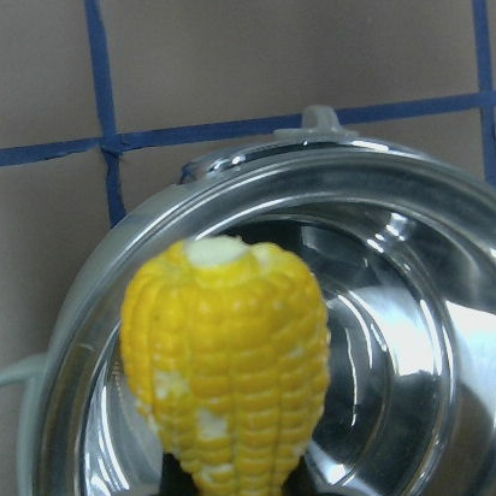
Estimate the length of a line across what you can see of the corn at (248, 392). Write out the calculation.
Physical size ≈ 4.6 cm
Edges: (134, 392), (324, 392)
Size in the image = 324 - 134 = 190 px
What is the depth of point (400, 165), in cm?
21.1
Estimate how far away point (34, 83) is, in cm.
31.8
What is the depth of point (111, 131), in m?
0.325
